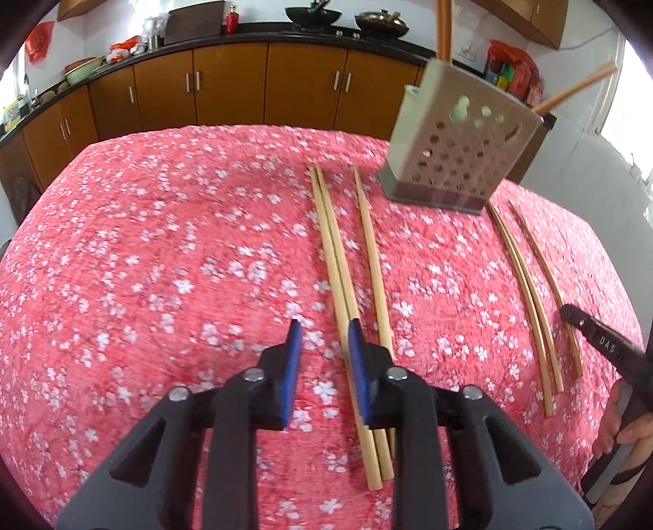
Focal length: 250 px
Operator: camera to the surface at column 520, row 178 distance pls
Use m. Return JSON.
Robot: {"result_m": 1.418}
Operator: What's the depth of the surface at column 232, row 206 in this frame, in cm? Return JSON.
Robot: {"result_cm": 19.0}
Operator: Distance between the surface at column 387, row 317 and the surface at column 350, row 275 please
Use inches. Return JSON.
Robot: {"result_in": 1.5}
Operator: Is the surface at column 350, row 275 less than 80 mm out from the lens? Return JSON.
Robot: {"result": false}
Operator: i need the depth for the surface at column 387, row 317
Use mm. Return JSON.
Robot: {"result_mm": 145}
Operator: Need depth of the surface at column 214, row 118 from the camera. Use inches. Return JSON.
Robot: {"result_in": 40.9}
